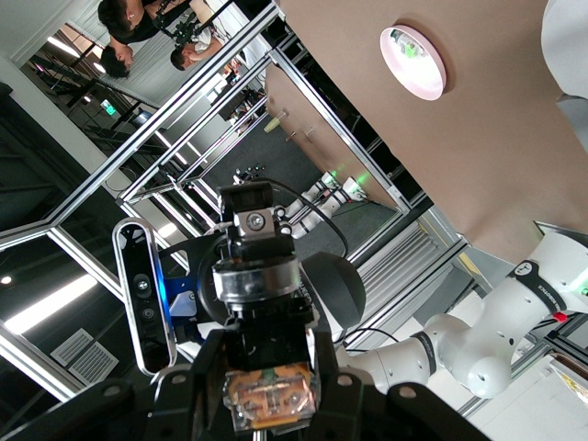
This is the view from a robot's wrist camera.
Tell me how far into the scene the spot at pixel <411, 33> sits, measured from the camera. In inches, please. No need to be exact. Answer in JSON. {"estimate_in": 26}
The spot at pixel <218, 333> and the spot at pixel <473, 409>: how much farther off is the second one? In inches, please. No need to be exact. Answer in JSON. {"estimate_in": 52}
How far off is the spot at pixel <326, 48> from whoever took this picture? In inches, please. No need to be exact. Answer in JSON. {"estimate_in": 44}
Work out how far the spot at pixel <191, 92> is from the camera's viewpoint. In inches, please. No need to be exact. Answer in JSON. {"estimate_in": 52}
